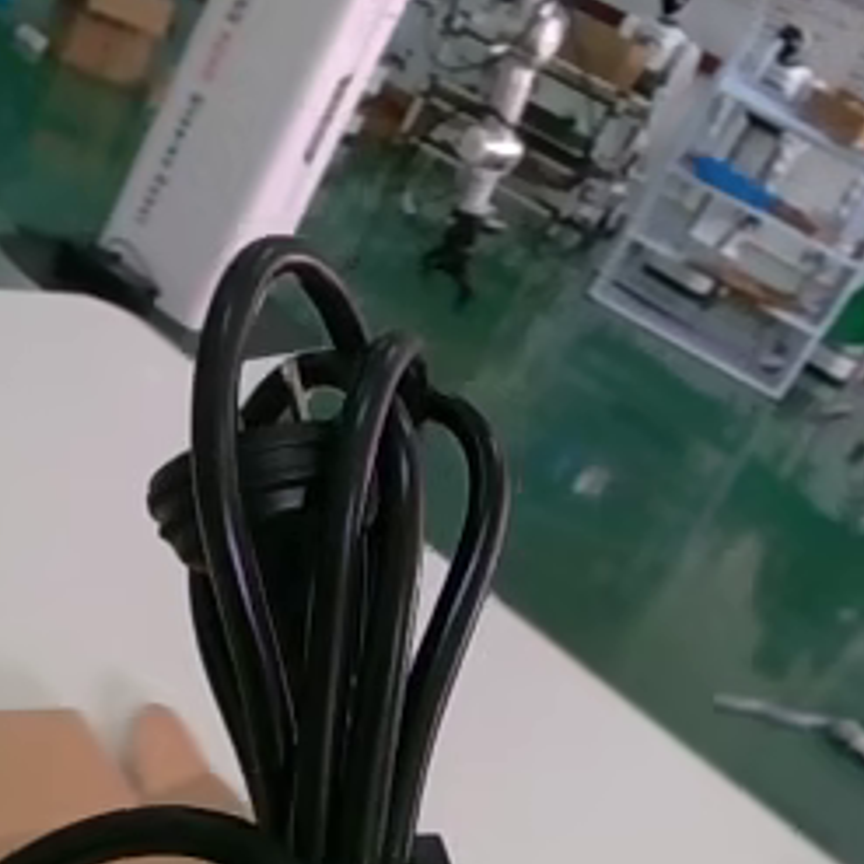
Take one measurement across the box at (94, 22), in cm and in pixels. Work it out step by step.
Actual span ~ 47.4 cm
Edge pixels: (57, 7), (158, 48)
Apparent span = sqrt((158 - 57)**2 + (48 - 7)**2) = 109 px
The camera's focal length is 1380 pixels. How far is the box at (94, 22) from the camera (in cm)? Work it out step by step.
Depth = focal length * actual span / apparent span = 1380 * 47.4 / 109 = 600.1 cm
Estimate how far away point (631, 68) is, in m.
6.470
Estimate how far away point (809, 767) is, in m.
2.883
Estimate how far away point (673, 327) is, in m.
6.179
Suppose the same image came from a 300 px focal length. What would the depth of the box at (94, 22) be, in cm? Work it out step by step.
Depth = focal length * actual span / apparent span = 300 * 47.4 / 109 = 130.5 cm
